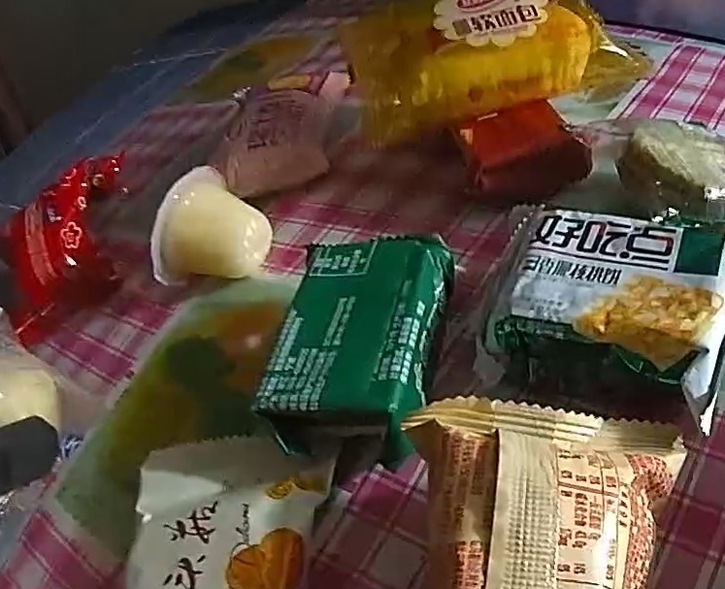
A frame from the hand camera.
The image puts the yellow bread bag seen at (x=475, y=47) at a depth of 21 cm.
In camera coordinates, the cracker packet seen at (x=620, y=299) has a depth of 14 cm.
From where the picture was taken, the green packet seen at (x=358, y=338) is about 16 cm away.
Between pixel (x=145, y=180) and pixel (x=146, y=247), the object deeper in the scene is pixel (x=145, y=180).
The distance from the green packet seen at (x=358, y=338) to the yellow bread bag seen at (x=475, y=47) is 12 cm.
